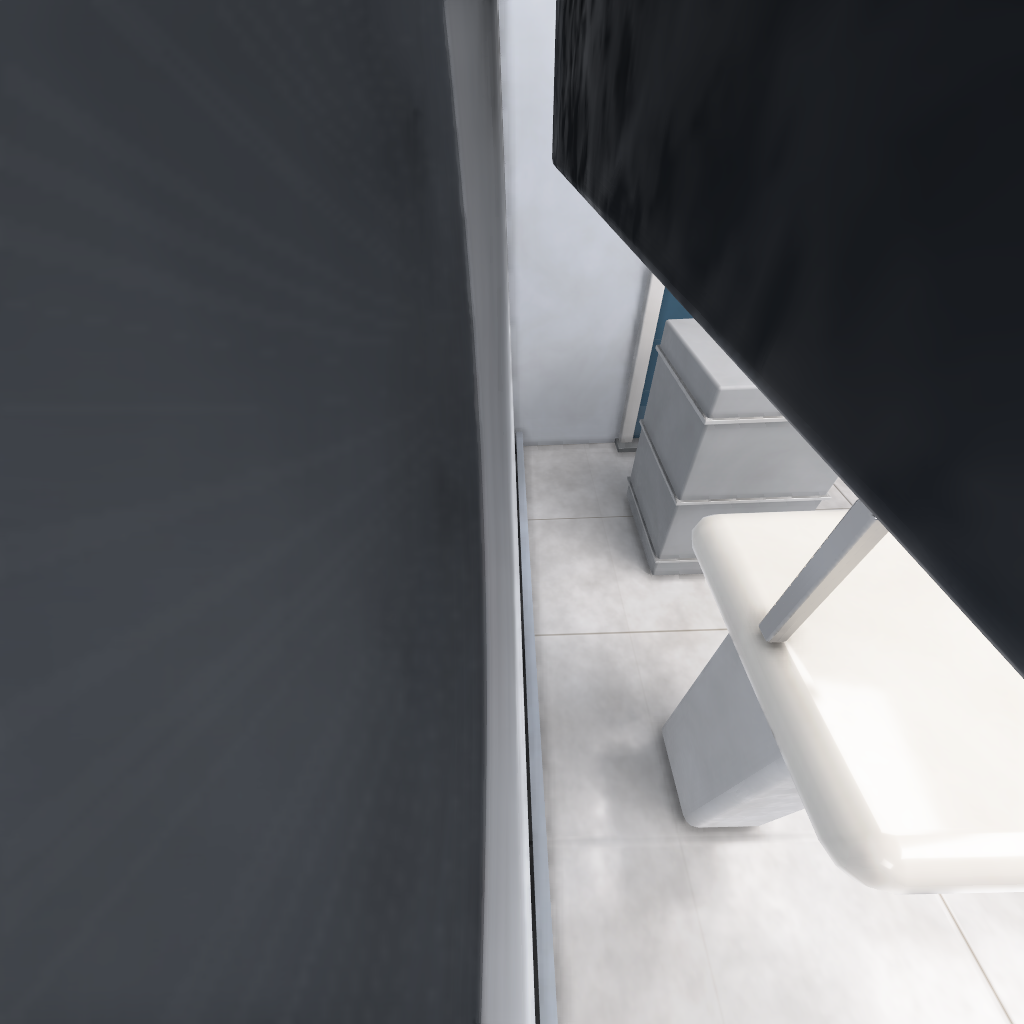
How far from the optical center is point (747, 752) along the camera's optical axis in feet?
2.494

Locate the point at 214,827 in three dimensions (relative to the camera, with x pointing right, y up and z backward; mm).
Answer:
(-96, -102, -130)

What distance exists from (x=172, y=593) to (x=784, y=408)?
0.160 meters

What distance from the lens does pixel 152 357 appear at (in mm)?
114

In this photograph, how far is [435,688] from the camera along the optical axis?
18.17 inches

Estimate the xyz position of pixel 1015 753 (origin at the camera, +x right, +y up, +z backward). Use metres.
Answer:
(0.590, -0.283, -0.470)

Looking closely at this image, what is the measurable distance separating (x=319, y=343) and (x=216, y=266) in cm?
7.3

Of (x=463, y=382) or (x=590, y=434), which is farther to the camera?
(x=590, y=434)

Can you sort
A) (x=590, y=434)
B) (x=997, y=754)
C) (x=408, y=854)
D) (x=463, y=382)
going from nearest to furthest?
(x=408, y=854) < (x=997, y=754) < (x=463, y=382) < (x=590, y=434)

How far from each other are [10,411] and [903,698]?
0.791 m

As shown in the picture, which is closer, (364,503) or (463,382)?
(364,503)

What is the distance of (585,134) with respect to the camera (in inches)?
8.98

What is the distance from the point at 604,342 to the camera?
1.929 meters

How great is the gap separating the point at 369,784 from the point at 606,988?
1136mm

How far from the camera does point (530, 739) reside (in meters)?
1.166

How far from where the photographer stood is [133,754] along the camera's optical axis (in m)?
0.104

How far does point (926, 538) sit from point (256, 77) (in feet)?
0.878

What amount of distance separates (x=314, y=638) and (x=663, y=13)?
26.0 centimetres

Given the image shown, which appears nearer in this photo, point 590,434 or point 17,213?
point 17,213

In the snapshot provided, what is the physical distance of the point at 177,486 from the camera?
0.120 meters

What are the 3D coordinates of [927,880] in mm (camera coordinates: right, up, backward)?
(427, -379, -413)

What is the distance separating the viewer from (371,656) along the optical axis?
270 millimetres

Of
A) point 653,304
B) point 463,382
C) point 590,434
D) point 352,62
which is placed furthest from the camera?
point 590,434
